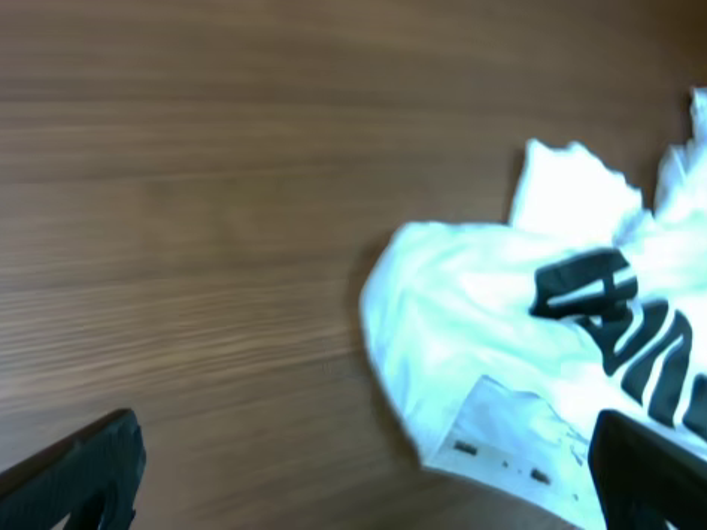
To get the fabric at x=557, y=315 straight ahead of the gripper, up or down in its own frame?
down
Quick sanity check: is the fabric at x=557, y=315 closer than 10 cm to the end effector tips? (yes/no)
no
